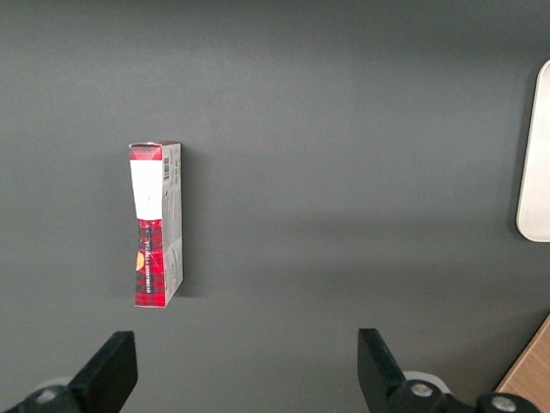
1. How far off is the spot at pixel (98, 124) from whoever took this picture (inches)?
20.1 in
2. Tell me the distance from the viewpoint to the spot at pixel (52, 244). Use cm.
53.7 cm
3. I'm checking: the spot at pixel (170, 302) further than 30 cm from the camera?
Yes
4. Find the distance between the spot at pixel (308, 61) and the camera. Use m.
0.502 m
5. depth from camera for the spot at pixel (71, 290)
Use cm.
55.1 cm
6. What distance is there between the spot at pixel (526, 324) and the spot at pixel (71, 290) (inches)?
26.9 in
